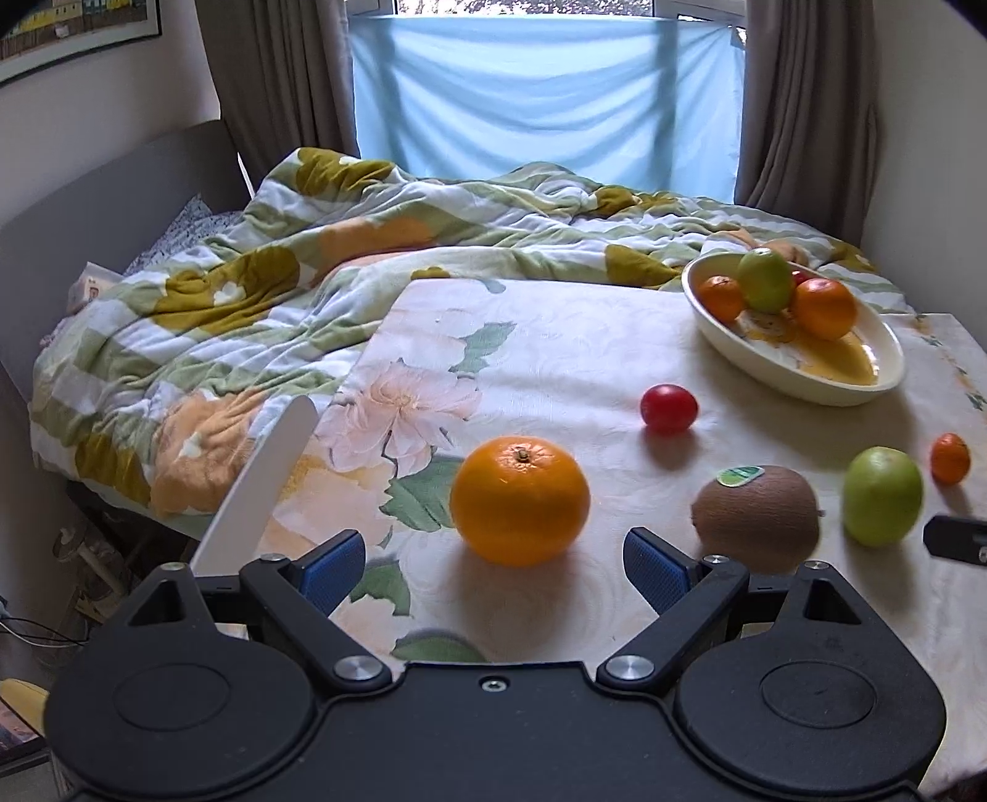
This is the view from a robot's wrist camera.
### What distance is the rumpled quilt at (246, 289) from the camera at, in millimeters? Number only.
781

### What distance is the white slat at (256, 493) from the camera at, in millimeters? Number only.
197

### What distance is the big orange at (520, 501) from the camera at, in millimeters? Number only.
170

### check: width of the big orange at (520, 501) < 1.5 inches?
Nope.

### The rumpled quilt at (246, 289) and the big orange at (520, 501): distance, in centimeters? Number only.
84.5

